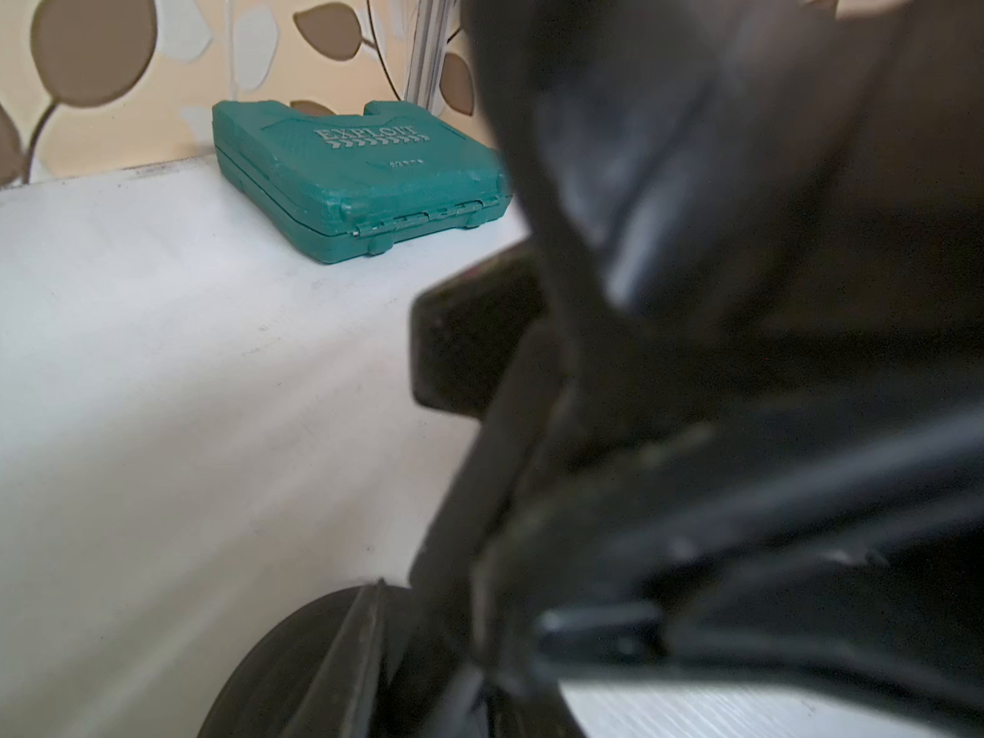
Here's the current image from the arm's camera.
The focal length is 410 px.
Prompt: How far must you still advance to be level with the green tool case located at column 366, row 182? (Unit: cm) Roughly is fine. Format: JSON
Response: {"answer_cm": 29}

Prompt: how far is the green tool case located at column 366, row 182 off the gripper centerline, left or right? (Unit: cm) Roughly is fine. Format: JSON Count right as positive.
Response: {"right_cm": -5}

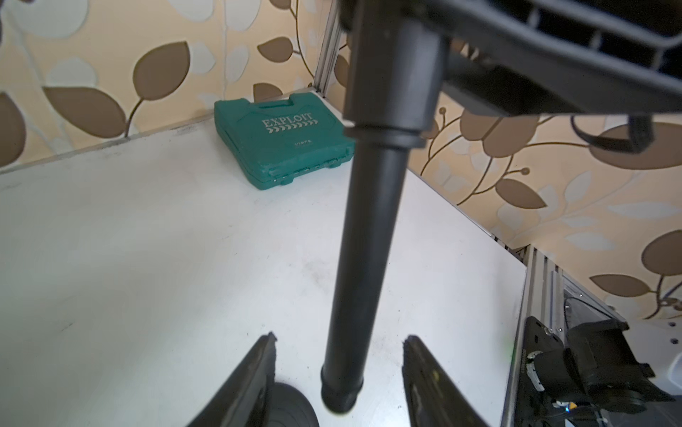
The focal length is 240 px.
Prompt: How far must you still advance to be level with the green tool case located at column 285, row 140? (Unit: cm) Roughly is fine. Format: JSON
Response: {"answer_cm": 40}

Prompt: how far is the green tool case located at column 285, row 140 off the gripper centerline, left or right? (Unit: cm) Roughly is fine. Format: JSON Positive means right.
Response: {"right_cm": -10}

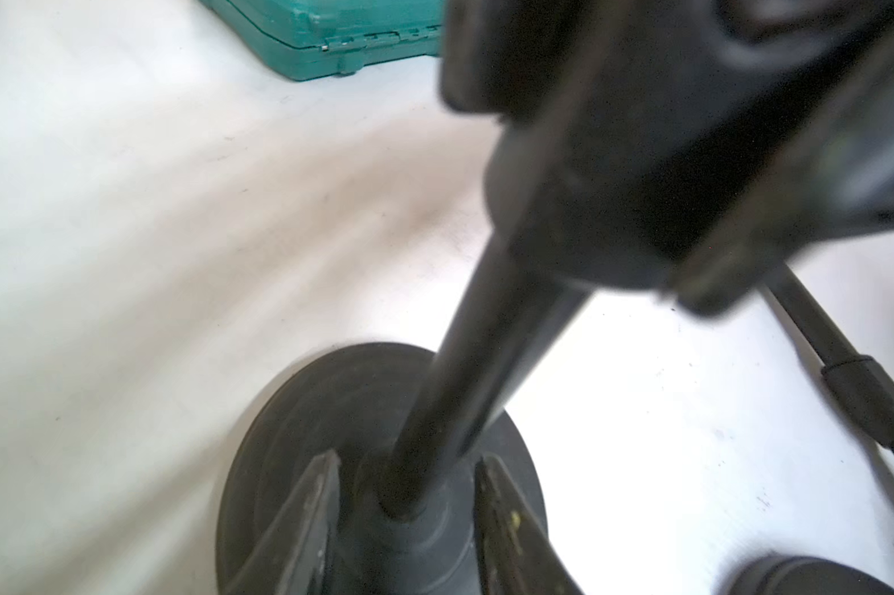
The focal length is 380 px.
Prompt: How far must you still advance to be level with the green tool case located at column 331, row 2? (Unit: cm) Roughly is fine. Format: JSON
Response: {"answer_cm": 27}

Prompt: how far is the green tool case located at column 331, row 2 off the gripper centerline, left or right? (Unit: cm) Roughly is fine. Format: JSON Count right as positive.
Response: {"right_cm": -6}

